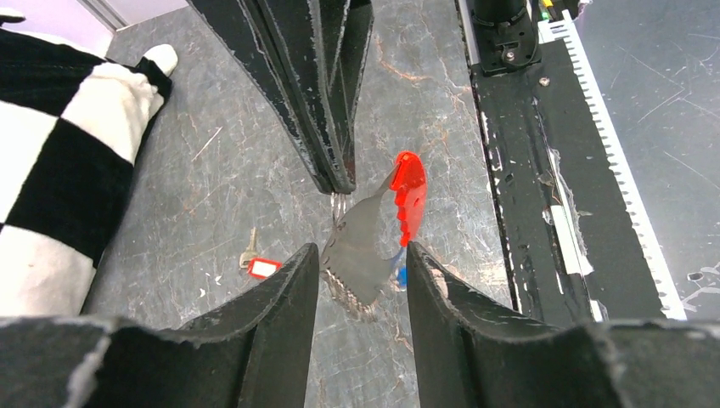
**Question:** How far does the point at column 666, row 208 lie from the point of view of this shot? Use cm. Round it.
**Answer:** 34 centimeters

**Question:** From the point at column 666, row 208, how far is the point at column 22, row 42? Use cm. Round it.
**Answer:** 77 centimeters

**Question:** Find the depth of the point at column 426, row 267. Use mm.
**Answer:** 113 millimeters

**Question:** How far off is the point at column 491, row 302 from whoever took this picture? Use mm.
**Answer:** 88 millimeters

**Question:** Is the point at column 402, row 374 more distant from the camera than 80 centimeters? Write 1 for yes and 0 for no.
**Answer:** 0

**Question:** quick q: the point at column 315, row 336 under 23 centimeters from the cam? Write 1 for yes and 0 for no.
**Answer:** 0

